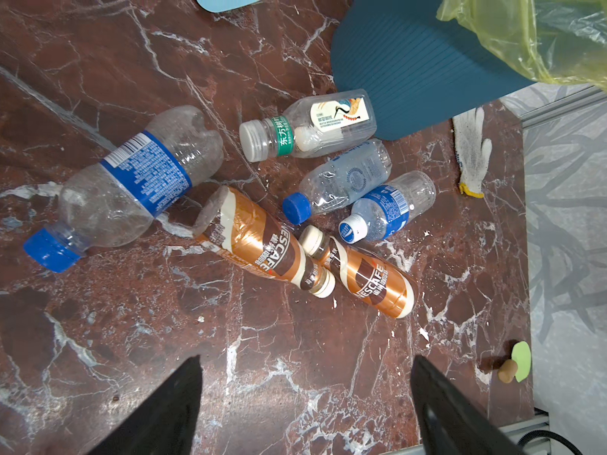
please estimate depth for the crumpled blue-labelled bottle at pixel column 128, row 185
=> 7.6 in
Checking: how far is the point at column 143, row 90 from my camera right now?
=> 10.0 in
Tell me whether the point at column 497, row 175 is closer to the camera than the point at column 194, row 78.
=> No
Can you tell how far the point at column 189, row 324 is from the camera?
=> 9.9 in
